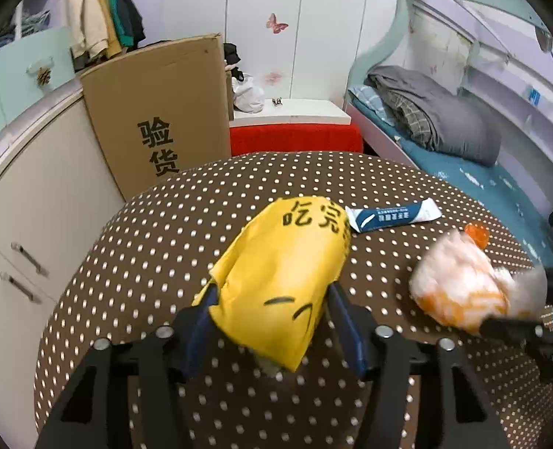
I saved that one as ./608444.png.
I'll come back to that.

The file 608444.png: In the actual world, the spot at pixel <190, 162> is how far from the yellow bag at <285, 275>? 72 centimetres
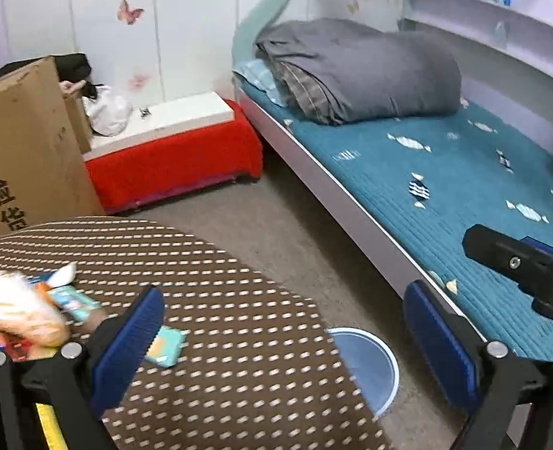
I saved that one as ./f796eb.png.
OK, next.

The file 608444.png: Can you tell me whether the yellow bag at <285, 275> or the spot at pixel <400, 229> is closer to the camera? the yellow bag at <285, 275>
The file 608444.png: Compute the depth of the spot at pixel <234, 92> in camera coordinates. 97 centimetres
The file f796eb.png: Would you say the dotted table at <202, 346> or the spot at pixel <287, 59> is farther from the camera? the spot at pixel <287, 59>
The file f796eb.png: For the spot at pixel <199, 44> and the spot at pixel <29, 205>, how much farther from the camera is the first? 55 centimetres
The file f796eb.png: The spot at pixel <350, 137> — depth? 102 centimetres
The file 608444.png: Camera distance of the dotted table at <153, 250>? 15 centimetres
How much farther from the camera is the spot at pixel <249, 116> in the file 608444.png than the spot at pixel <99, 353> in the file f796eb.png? 96 centimetres
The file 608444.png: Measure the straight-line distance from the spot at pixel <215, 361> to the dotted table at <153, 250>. 9 centimetres
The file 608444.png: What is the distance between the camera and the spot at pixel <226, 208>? 18 centimetres
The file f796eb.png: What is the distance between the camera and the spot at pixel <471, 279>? 57 centimetres
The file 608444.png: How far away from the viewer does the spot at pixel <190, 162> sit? 71 centimetres
